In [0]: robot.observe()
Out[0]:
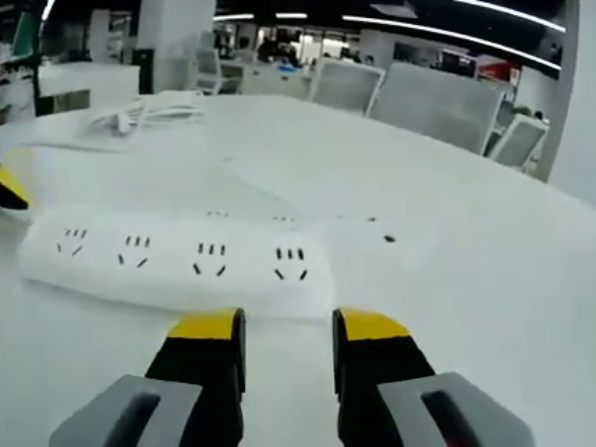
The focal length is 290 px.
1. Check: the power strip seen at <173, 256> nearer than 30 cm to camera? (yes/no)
Yes.
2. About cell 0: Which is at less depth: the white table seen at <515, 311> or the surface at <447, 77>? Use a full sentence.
Weighing the white table seen at <515, 311> against the surface at <447, 77> for camera distance, the nearer is the white table seen at <515, 311>.
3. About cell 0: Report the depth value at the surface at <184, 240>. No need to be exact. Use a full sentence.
The surface at <184, 240> is at a depth of 16 cm.
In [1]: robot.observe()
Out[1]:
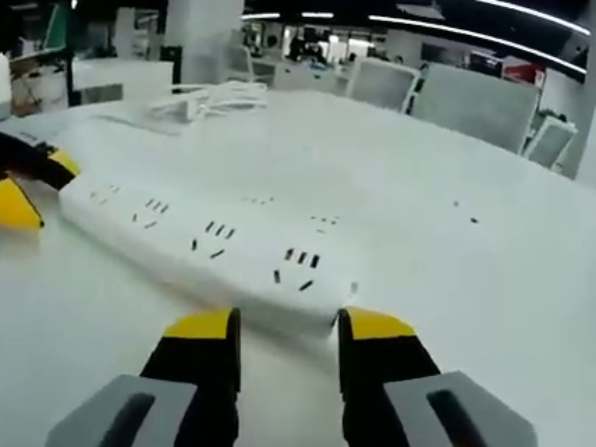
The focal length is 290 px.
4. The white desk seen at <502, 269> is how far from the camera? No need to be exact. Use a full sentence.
The distance from the camera to the white desk seen at <502, 269> is 20 cm.
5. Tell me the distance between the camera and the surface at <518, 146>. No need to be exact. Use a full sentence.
The surface at <518, 146> has a depth from the camera of 68 cm.
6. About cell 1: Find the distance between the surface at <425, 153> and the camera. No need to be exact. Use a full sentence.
The camera is separated from the surface at <425, 153> by 46 cm.
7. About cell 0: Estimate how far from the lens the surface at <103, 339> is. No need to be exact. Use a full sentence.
The distance between the lens and the surface at <103, 339> is 12 cm.
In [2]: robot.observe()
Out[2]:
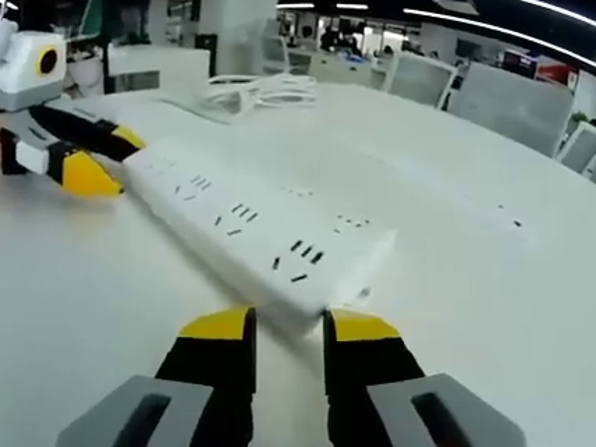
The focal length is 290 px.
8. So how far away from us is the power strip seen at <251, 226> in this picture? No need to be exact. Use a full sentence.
Along the camera's viewing axis, the power strip seen at <251, 226> is 17 cm out.
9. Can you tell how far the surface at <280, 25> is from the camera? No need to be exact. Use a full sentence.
The surface at <280, 25> has a depth from the camera of 318 cm.
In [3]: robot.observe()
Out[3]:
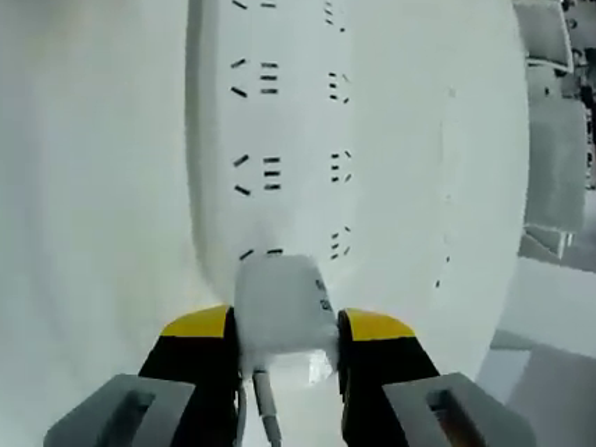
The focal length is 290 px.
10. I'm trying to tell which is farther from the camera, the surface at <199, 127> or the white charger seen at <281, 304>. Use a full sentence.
Depth comparison of the surface at <199, 127> and the white charger seen at <281, 304>: the farther is the surface at <199, 127>.
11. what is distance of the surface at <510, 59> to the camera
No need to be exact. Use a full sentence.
The surface at <510, 59> lies at roughly 47 cm from the camera.
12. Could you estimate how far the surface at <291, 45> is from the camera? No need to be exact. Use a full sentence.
The photo places the surface at <291, 45> at a depth of 13 cm.
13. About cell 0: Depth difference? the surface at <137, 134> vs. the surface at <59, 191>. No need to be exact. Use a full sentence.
How much farther the surface at <137, 134> is than the surface at <59, 191> from the camera: 18 cm.
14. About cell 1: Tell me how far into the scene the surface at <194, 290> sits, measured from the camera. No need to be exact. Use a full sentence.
The estimated depth of the surface at <194, 290> from the camera is 15 cm.
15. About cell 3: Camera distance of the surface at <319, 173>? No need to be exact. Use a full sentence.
The distance from the camera to the surface at <319, 173> is 15 cm.
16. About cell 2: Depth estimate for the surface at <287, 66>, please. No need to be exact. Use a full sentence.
Relative to the camera, the surface at <287, 66> sits at a depth of 283 cm.
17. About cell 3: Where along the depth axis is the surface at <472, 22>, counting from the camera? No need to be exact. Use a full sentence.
The photo places the surface at <472, 22> at a depth of 32 cm.
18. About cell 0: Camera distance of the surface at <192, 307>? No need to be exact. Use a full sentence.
In camera coordinates, the surface at <192, 307> has a depth of 15 cm.
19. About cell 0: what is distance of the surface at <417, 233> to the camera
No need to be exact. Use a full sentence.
The surface at <417, 233> lies at roughly 28 cm from the camera.
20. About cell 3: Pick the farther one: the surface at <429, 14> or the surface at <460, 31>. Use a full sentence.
Given the surface at <429, 14> and the surface at <460, 31>, the farther one from the lens is the surface at <460, 31>.
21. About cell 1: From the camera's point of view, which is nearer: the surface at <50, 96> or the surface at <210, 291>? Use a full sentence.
Weighing the surface at <50, 96> against the surface at <210, 291> for camera distance, the nearer is the surface at <210, 291>.
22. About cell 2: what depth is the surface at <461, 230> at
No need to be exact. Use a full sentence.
The surface at <461, 230> lies at roughly 24 cm from the camera.
